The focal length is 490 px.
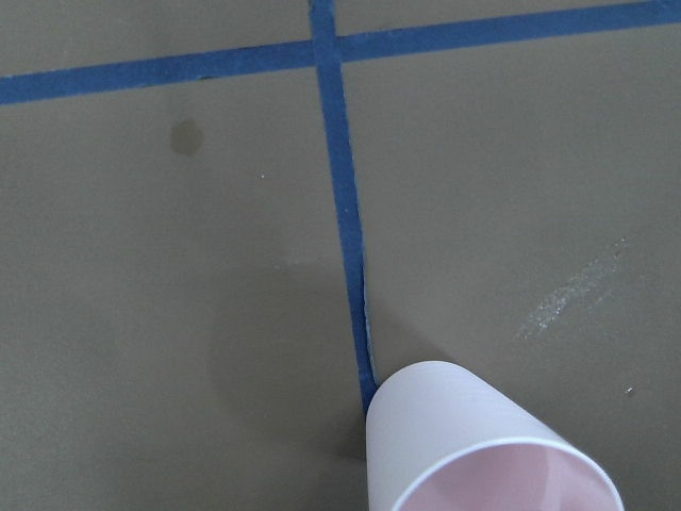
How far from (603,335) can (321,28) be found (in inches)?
7.13

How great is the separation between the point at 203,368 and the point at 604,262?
181mm

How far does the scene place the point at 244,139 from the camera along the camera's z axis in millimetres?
196

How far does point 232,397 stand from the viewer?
0.214m

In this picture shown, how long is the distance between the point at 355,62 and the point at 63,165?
0.121 m

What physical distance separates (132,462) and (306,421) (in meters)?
0.078

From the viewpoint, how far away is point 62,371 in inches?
8.10

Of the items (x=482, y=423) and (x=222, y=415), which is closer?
(x=482, y=423)

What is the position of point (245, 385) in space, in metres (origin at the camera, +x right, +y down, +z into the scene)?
(-0.041, 0.055, 0.214)

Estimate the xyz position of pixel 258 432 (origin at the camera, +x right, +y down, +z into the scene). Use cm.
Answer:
(-3.7, 7.7, 21.8)

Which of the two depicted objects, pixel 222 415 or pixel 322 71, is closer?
pixel 322 71

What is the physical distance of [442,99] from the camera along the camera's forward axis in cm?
20.0

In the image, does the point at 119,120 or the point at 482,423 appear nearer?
the point at 482,423

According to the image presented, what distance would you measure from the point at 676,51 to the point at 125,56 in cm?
22.3

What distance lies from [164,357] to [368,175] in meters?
0.114

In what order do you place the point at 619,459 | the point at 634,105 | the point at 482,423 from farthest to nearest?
the point at 619,459, the point at 634,105, the point at 482,423

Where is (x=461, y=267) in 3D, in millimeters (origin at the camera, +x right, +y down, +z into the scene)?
(52, 4, 213)

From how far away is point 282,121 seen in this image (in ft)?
0.643

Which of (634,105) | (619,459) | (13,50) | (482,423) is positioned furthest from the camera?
(619,459)

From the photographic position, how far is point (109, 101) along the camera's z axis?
18.9 cm

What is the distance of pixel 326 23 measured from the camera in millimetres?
191

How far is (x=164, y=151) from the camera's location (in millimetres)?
194

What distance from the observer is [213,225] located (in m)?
0.201
